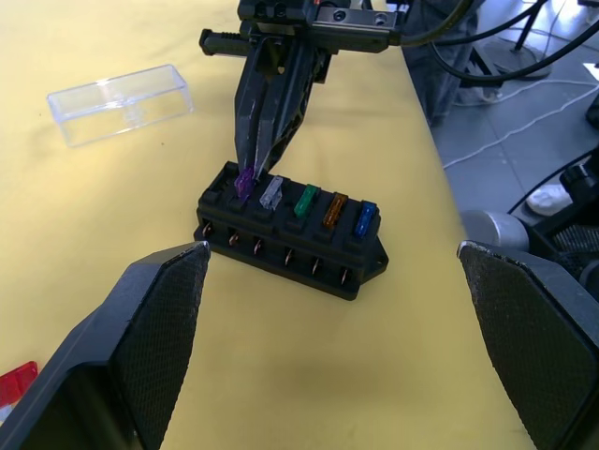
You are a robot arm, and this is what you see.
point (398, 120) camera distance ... 29.4 centimetres
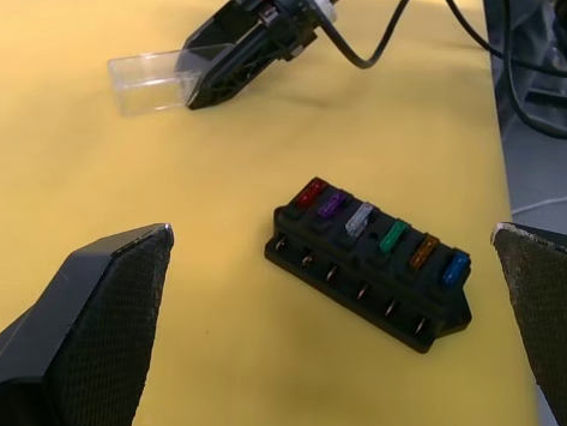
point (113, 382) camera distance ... 7.2 centimetres
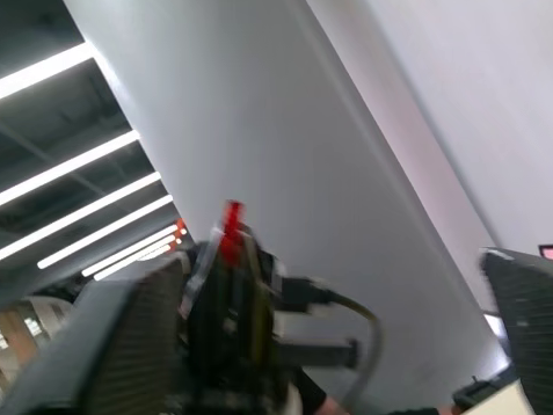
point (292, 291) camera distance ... 21.0 centimetres
